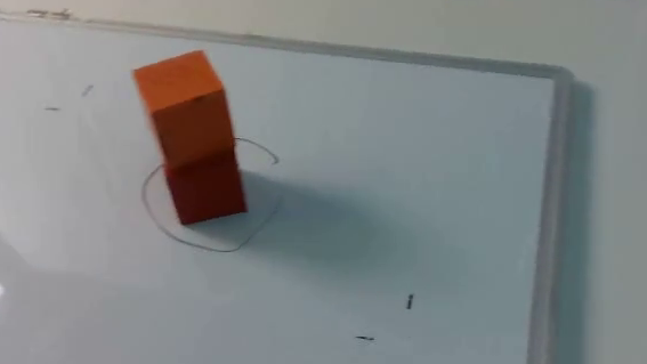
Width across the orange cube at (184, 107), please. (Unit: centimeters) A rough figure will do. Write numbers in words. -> five centimetres
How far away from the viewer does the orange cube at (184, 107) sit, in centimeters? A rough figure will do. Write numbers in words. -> forty-three centimetres
